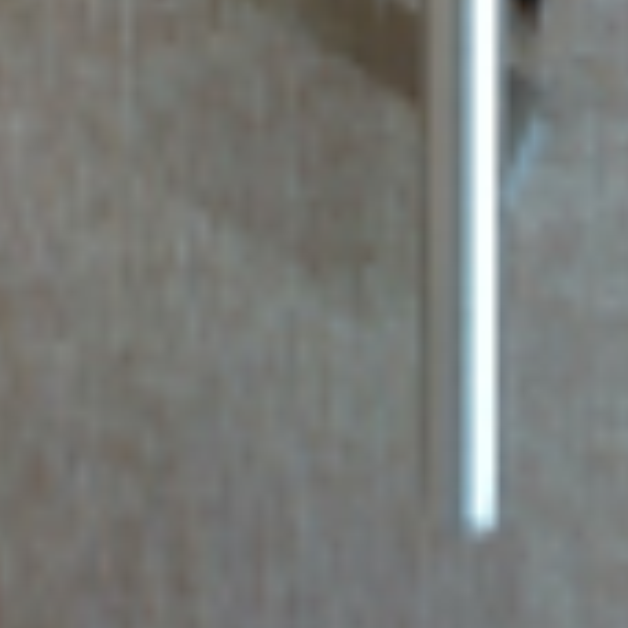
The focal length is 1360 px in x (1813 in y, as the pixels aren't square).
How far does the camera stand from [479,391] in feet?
0.641

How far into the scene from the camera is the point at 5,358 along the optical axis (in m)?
0.250

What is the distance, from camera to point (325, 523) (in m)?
0.243

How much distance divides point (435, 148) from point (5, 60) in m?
0.081

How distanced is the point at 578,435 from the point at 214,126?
0.234 ft

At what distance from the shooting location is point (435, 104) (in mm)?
187

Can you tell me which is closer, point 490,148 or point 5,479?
point 490,148

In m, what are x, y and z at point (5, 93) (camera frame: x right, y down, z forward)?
(-0.052, -0.028, 0.232)

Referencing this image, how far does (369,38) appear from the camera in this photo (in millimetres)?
211

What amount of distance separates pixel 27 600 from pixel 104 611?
0.053ft

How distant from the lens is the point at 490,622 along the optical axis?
24.1 centimetres

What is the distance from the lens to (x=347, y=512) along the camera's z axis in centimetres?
24.1

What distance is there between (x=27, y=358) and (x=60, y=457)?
0.016 meters

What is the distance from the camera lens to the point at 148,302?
0.780 feet

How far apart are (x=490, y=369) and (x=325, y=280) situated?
41 millimetres

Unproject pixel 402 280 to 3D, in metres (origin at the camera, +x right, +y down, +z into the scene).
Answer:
(0.015, -0.004, 0.223)

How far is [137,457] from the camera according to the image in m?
0.249

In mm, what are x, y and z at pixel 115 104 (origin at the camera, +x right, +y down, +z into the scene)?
(-33, -26, 227)

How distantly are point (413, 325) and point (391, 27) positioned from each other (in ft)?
0.125
